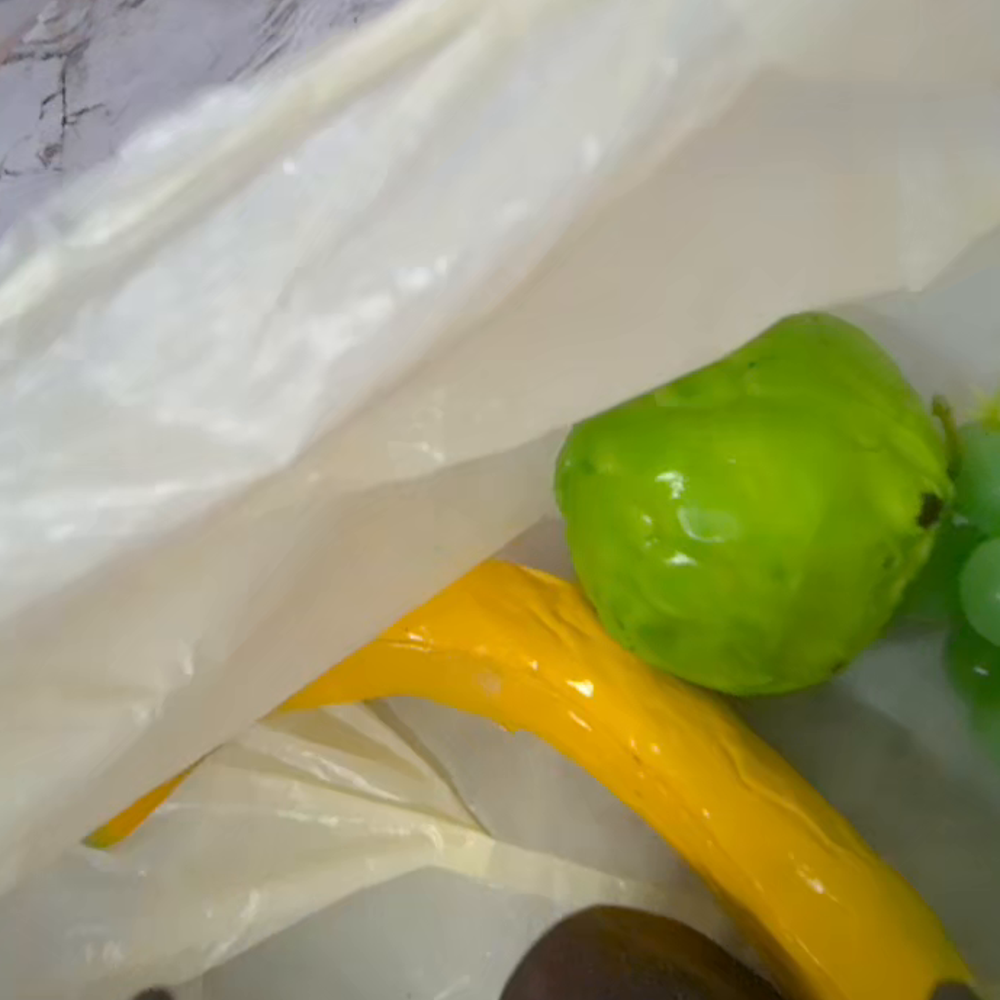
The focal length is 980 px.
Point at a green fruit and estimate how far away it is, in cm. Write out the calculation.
Location: (752, 497)
Edge pixels: (594, 606), (939, 430)
Apparent size = sqrt((939 - 594)^2 + (606 - 430)^2) = 387 px
Real size ≈ 6.7 cm
Distance from the camera = focal length * real size / apparent size = 980 * 6.7 / 387 = 17.0 cm
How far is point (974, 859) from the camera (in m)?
0.186
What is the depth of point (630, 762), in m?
0.183
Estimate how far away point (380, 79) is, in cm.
6.9
